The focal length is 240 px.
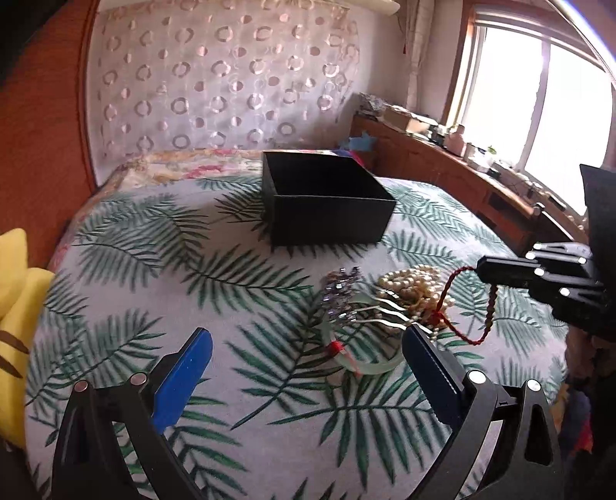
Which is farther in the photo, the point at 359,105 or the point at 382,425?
the point at 359,105

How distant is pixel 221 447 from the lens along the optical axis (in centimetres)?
9.7

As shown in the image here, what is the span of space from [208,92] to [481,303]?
2.097m

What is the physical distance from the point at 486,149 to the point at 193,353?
6.562ft

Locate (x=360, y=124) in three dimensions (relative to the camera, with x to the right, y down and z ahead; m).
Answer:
(0.500, -1.290, 1.912)

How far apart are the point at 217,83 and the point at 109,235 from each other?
1.895 metres

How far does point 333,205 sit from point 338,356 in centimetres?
13.1

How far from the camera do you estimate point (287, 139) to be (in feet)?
6.402

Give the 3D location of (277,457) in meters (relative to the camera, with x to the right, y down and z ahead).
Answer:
(-0.017, 0.110, 0.099)

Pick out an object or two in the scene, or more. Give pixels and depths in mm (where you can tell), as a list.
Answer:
- metal hair comb (389, 308): 188 mm
- black open box (327, 200): 207 mm
- red cord bracelet (485, 308)
- pearl necklace (416, 285)
- yellow plush toy (15, 308)
- pale green bangle (366, 365)

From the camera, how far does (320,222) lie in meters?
0.222

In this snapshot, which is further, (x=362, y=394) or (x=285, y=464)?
(x=362, y=394)

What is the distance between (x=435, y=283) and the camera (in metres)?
0.213

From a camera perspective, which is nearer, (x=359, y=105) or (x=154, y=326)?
(x=154, y=326)

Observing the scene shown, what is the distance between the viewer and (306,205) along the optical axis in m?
0.205

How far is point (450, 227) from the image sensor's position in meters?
0.336

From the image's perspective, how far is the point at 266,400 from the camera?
125 mm

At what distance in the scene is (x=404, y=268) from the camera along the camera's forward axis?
23.7 centimetres
